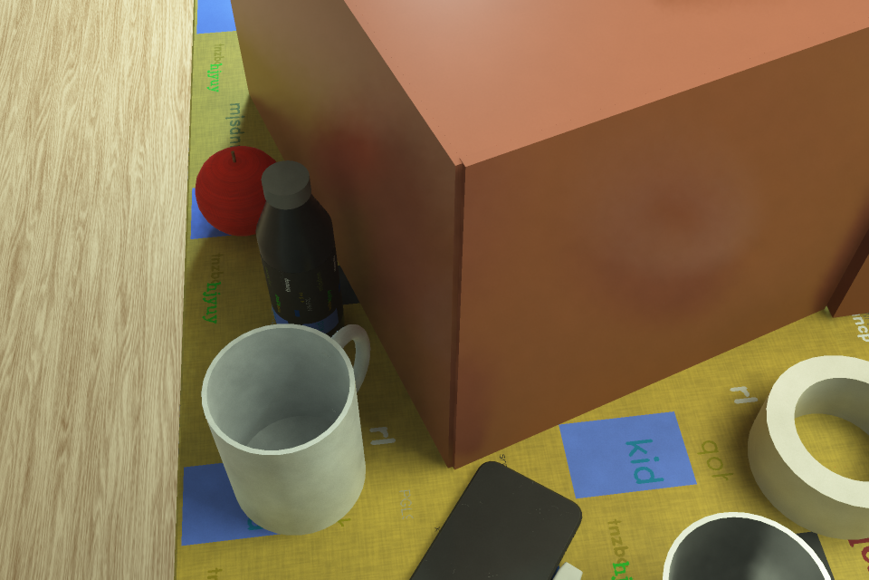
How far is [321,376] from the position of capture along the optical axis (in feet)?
2.080

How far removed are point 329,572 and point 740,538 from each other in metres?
0.254

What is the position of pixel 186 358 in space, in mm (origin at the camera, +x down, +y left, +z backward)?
(50, 182, -717)

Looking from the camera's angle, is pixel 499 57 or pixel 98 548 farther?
pixel 98 548

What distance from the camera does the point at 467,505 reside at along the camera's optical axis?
0.638 m

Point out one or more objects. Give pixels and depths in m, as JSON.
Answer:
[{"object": "bottle", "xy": [299, 251], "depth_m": 0.630}]

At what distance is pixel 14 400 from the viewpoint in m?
1.482

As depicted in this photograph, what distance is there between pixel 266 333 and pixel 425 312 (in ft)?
0.340

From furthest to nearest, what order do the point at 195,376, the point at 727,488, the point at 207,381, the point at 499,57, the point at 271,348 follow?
the point at 195,376 → the point at 727,488 → the point at 271,348 → the point at 207,381 → the point at 499,57

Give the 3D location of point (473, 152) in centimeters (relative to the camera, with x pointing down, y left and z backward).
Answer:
(-6.1, -1.8, -43.4)

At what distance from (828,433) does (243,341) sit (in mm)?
407

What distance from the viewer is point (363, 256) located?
675mm

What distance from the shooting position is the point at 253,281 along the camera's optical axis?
2.492 feet

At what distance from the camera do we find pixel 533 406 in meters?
0.643

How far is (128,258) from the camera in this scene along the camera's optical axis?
5.408 ft

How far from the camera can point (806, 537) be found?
0.633 meters

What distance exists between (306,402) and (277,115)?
256mm

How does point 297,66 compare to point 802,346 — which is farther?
point 802,346
